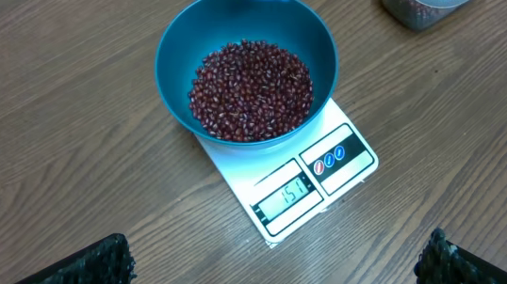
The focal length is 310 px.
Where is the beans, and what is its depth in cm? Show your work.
Pixel: (251, 91)
Edges: (193, 86), (313, 98)
Apparent span = sqrt((313 - 193)**2 + (98 - 86)**2) = 121 px
Real span ~ 12.8 cm
Distance from the camera = focal length * real span / apparent span = 310 * 12.8 / 121 = 32.8 cm
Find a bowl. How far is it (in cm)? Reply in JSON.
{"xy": [170, 68], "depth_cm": 29.3}
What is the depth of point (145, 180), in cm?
34.2
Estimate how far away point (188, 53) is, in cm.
31.8
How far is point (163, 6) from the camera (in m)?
0.426
